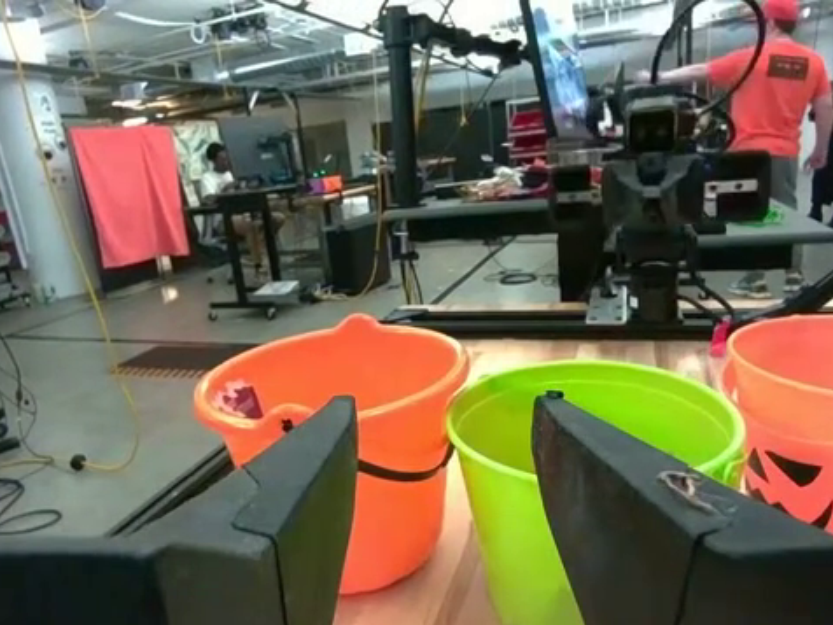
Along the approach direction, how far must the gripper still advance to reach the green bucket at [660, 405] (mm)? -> About 202 millimetres.
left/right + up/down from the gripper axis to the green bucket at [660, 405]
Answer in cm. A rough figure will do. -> Shift 15 centimetres right and 11 centimetres down.
